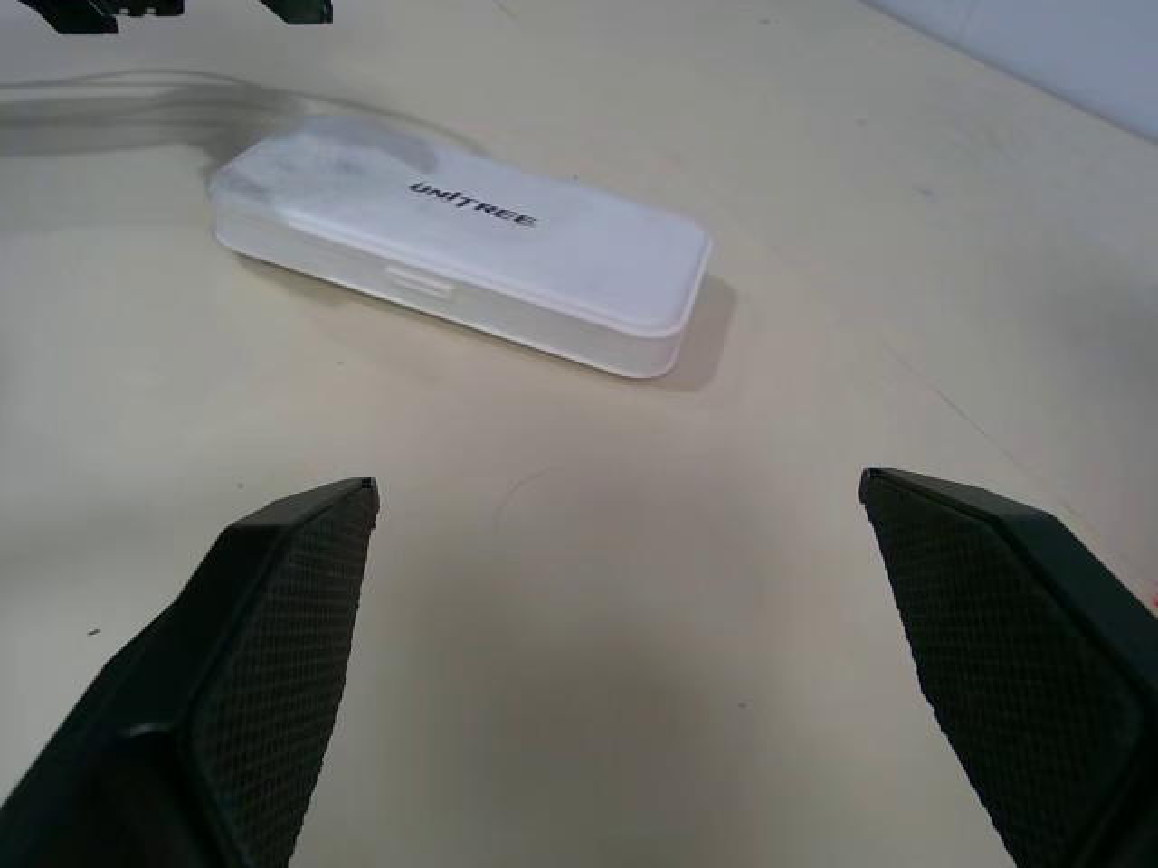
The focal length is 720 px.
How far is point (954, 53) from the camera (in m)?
0.596
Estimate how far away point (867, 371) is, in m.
0.302
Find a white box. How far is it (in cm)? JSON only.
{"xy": [536, 293], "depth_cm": 24.0}
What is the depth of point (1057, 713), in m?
0.064
